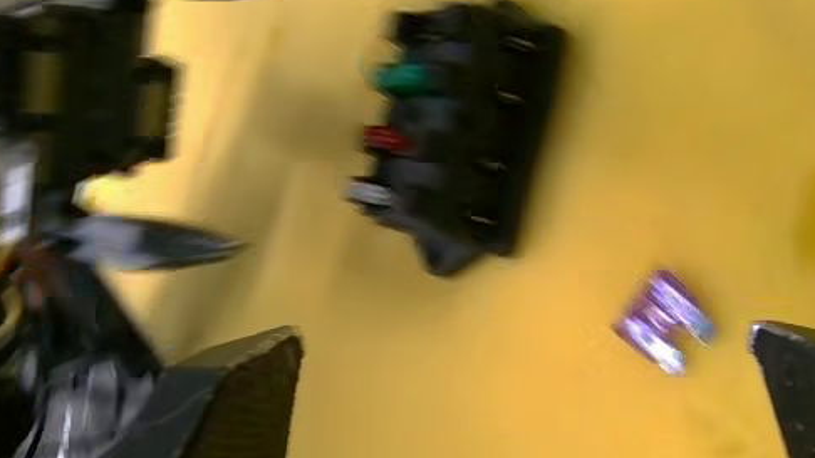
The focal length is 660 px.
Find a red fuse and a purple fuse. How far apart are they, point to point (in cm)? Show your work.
Red fuse: at (379, 138), depth ≈ 17.9 cm
Purple fuse: at (663, 309), depth ≈ 14.6 cm
Difference across the image ≈ 8.1 cm
Depth difference = 17.9 − 14.6 = 3.3 cm
Distance = √(difference across the image² + depth difference²) = √(8.1² + 3.3²) = 8.7 cm
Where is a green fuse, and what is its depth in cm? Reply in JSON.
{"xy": [410, 78], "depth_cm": 17.6}
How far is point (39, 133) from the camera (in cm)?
21.3
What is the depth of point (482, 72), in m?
0.17
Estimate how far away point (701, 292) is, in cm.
14.3
